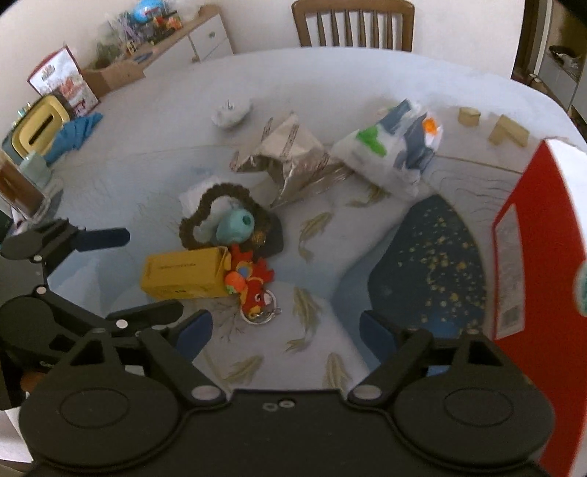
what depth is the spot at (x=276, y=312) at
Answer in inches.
Roughly 8.0 inches.
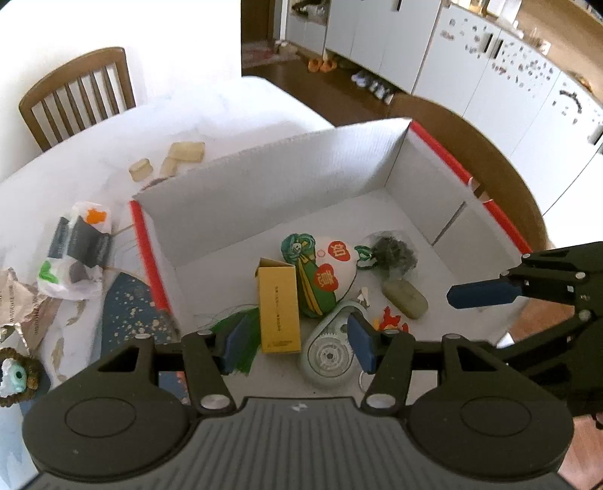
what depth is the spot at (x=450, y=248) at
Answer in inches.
Roughly 11.0 inches.
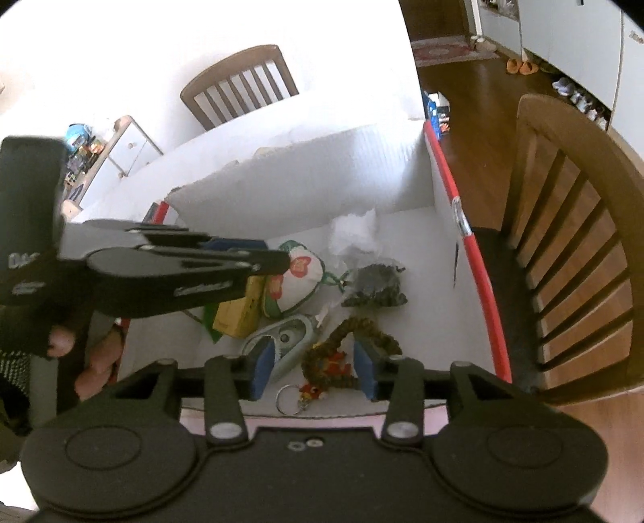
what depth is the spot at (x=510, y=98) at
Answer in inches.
Roughly 54.2 inches.
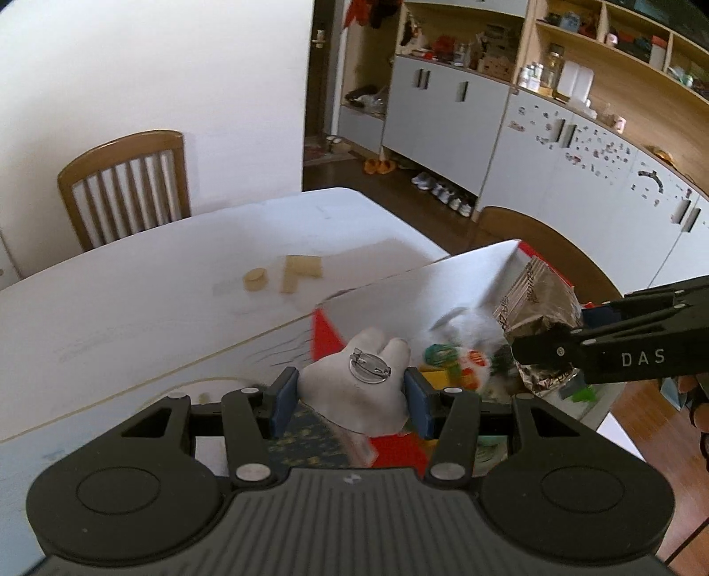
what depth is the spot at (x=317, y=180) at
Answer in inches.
Roughly 92.6 inches.
